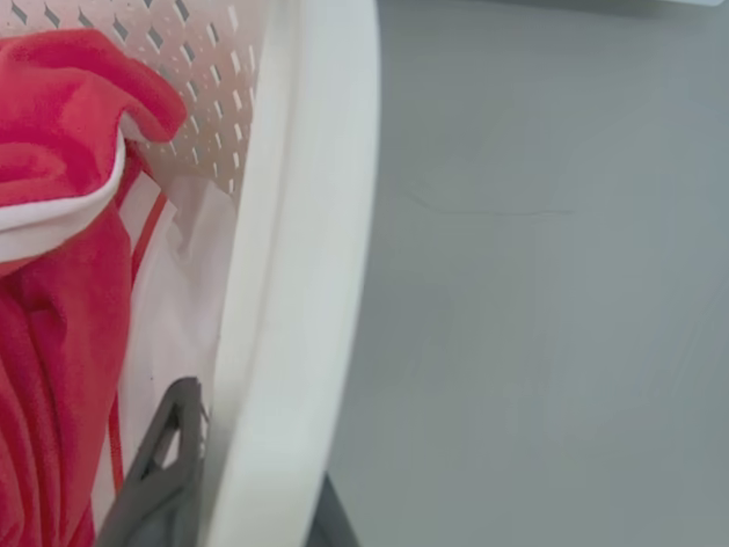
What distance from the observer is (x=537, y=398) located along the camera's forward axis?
0.788 ft

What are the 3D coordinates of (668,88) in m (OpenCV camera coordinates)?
(0.127, -0.078, 0.294)

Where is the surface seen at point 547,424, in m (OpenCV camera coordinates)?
(0.068, 0.058, 0.237)

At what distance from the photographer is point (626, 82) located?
293 millimetres

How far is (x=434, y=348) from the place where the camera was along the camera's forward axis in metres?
0.24

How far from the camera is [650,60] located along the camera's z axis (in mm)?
298

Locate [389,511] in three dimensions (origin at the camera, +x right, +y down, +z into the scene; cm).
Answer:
(1.0, 9.1, 21.9)

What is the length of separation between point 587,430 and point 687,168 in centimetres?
12.1

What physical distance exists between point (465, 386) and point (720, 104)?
0.17m

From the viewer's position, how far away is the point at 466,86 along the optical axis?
11.28 inches

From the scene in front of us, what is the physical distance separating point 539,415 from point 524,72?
15.3 centimetres

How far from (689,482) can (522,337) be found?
0.254 feet

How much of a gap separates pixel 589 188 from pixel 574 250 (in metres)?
0.03

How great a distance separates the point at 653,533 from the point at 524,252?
11.5 centimetres

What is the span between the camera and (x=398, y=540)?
0.708ft

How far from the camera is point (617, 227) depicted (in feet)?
0.88

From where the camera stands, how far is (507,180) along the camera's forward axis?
272mm

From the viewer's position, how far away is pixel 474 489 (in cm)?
22.6
